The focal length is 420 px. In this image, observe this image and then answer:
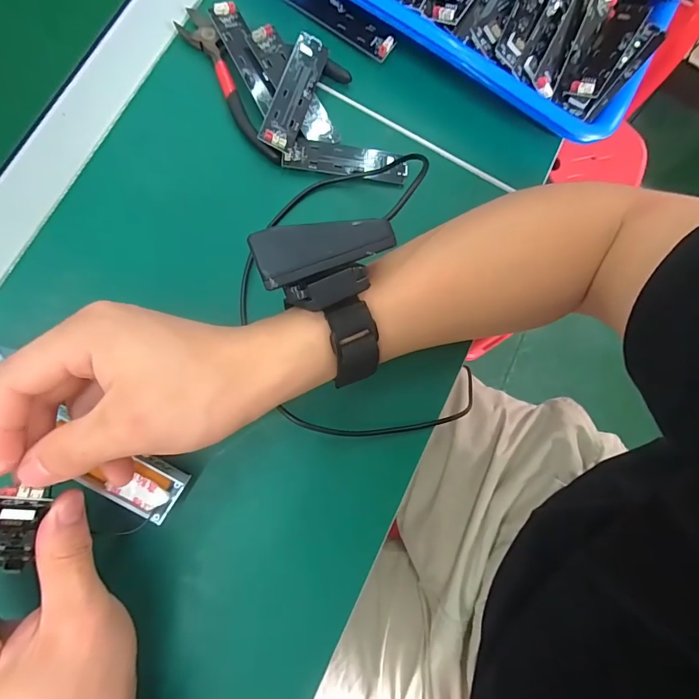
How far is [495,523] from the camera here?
40.9cm

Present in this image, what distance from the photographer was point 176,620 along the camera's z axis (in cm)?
26.0

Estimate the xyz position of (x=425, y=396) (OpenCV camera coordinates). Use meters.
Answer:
(0.054, 0.033, 0.296)

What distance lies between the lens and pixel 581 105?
1.001 ft

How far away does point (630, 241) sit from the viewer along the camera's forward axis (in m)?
0.227

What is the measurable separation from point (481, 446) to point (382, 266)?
0.268 meters

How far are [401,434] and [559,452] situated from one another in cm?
21.2

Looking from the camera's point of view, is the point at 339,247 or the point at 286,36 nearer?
the point at 339,247

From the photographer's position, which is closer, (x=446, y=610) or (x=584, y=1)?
(x=584, y=1)

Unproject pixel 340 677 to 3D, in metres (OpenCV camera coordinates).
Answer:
(-0.009, 0.326, 0.415)

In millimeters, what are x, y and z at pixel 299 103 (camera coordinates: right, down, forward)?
(-35, -176, 299)

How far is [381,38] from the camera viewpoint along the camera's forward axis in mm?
322

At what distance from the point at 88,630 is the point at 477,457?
13.46 inches

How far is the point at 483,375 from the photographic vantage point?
1144mm

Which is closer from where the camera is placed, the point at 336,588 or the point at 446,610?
the point at 336,588

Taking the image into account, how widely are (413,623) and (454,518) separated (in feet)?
0.393

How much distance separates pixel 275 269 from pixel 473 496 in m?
0.327

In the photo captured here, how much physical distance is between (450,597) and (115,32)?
546 millimetres

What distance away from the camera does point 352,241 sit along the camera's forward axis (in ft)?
0.670

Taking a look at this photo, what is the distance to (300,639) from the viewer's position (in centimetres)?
26.8

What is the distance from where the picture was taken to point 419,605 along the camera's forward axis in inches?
17.54

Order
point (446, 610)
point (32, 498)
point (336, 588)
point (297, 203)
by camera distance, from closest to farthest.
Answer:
point (32, 498) → point (336, 588) → point (297, 203) → point (446, 610)

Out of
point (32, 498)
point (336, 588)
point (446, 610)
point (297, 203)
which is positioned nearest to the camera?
point (32, 498)
